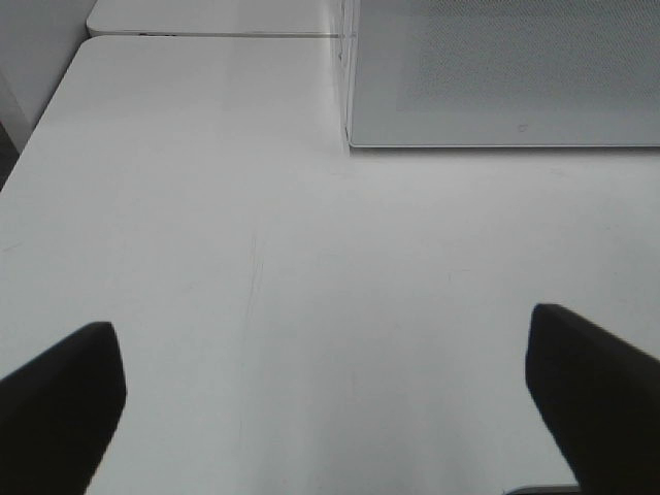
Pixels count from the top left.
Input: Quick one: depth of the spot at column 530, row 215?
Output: approximately 487 millimeters
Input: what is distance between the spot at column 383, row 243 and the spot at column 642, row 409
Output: approximately 381 millimeters
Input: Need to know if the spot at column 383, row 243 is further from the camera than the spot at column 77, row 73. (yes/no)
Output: no
